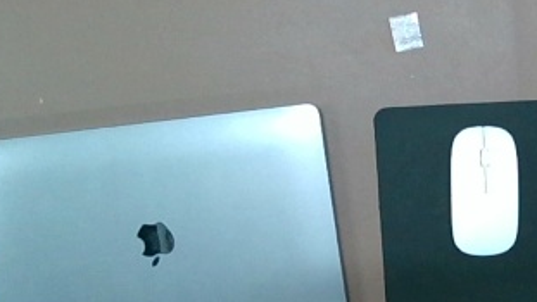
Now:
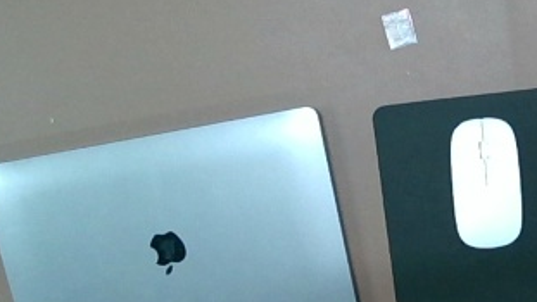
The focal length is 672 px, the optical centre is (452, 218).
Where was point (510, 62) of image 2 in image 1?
[514, 72]
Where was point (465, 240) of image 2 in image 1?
[459, 247]
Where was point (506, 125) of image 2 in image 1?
[507, 134]
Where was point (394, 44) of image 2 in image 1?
[400, 46]
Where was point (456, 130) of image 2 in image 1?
[458, 136]
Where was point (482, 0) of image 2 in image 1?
[490, 9]
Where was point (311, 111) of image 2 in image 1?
[312, 108]
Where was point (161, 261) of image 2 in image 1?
[147, 252]
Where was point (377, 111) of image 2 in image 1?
[379, 112]
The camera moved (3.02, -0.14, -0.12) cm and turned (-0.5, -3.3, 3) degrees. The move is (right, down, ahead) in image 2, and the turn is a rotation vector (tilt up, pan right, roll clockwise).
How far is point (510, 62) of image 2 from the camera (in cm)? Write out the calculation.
In image 1: (514, 72)
Lens distortion: small
Without the rotation = (514, 72) rotated by (0.5, 3.3, -3) degrees = (545, 61)
Shift in x = 545 - 510 = 35 px
Pixels from centre = 545 - 452 = 93 px
Depth = (focal length * move right - pixels from centre * move ahead) / shift = (672 * 3.02 - 93 * (-0.12)) / 35 = (2029.44 - (-11.16)) / 35 = 2040.6 / 35 = 58.3 cm
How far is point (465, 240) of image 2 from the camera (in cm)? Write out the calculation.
In image 1: (459, 247)
Lens distortion: small
Without the rotation = (459, 247) rotated by (0.5, 3.3, -3) degrees = (499, 240)
Shift in x = 499 - 465 = 34 px
Pixels from centre = 499 - 452 = 47 px
Depth = (focal length * move right - pixels from centre * move ahead) / shift = (672 * 3.02 - 47 * (-0.12)) / 34 = (2029.44 - (-5.64)) / 34 = 2035.08 / 34 = 59.9 cm
